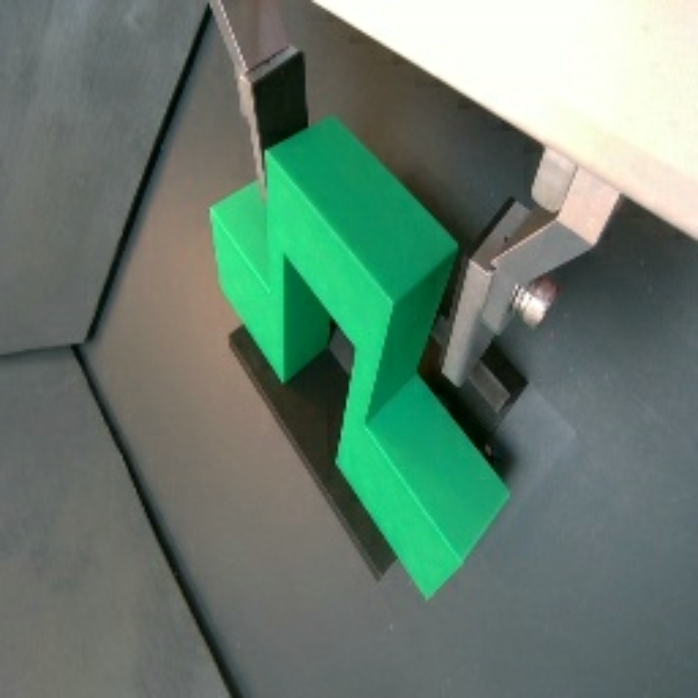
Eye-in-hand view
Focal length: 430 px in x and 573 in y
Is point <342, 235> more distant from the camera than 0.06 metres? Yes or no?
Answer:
yes
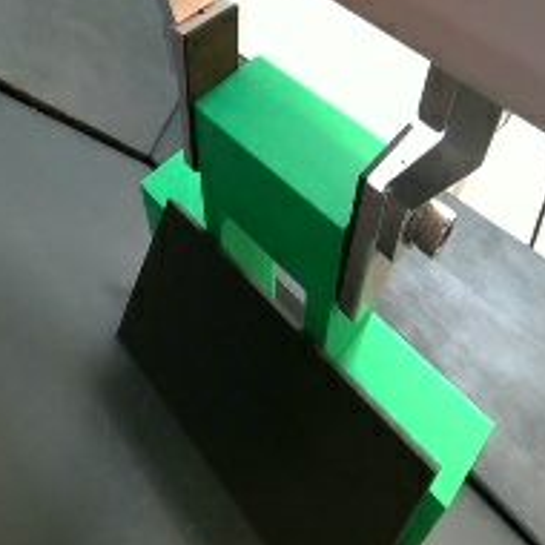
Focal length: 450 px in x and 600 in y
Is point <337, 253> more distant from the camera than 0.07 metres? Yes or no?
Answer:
yes
